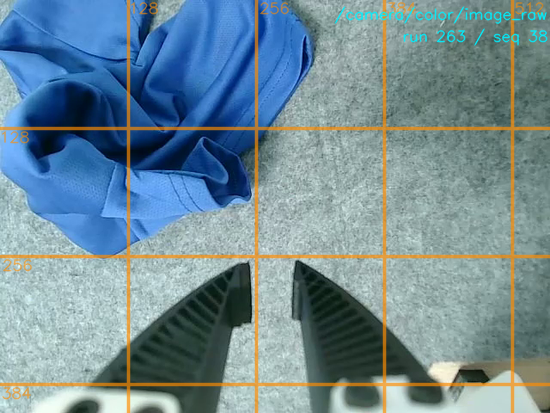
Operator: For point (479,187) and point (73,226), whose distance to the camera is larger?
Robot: point (73,226)
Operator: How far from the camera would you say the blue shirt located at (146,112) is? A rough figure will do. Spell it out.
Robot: two hundred fifty-four millimetres
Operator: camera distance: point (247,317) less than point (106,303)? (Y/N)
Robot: Y
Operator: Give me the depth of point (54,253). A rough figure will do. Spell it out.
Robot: three hundred twenty-one millimetres
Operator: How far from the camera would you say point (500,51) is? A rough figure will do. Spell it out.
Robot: two hundred thirteen millimetres
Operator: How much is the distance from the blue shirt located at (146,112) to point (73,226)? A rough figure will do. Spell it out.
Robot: ninety-one millimetres
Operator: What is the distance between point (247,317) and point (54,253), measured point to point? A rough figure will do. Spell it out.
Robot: two hundred sixty-one millimetres
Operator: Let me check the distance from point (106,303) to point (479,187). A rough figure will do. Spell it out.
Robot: two hundred eighty-one millimetres
